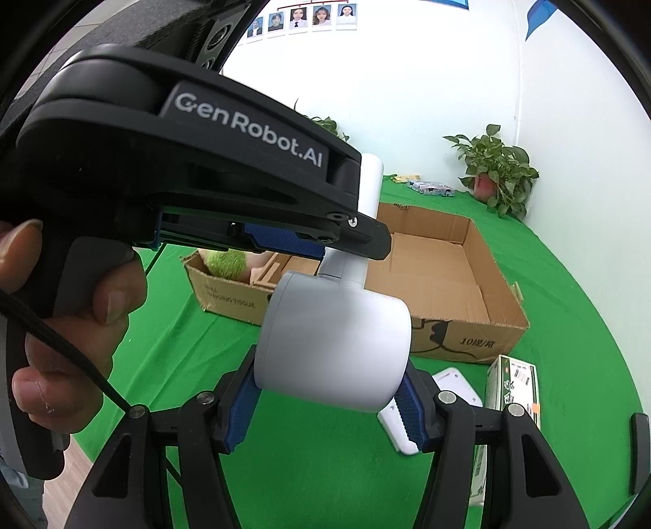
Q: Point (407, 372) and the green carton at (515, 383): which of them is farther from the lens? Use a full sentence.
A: When point (407, 372) and the green carton at (515, 383) are compared by camera distance, the farther is the green carton at (515, 383).
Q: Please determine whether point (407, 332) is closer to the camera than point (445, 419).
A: no
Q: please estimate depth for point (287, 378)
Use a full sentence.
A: The scene depth at point (287, 378) is 9.5 cm.
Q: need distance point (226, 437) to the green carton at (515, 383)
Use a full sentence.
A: The segment joining point (226, 437) and the green carton at (515, 383) has a length of 28.8 cm.
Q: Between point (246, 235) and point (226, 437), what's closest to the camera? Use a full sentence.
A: In the depth comparison of point (246, 235) and point (226, 437), the closer one is point (226, 437).
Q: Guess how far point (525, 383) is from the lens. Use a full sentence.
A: Seen from the camera, point (525, 383) lies at a depth of 19.8 cm.
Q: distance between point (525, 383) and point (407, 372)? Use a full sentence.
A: Taking depth into account, point (525, 383) and point (407, 372) are 23.3 cm apart.
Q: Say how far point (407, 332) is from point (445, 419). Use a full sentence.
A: Between point (407, 332) and point (445, 419), the distance is 4.1 cm.
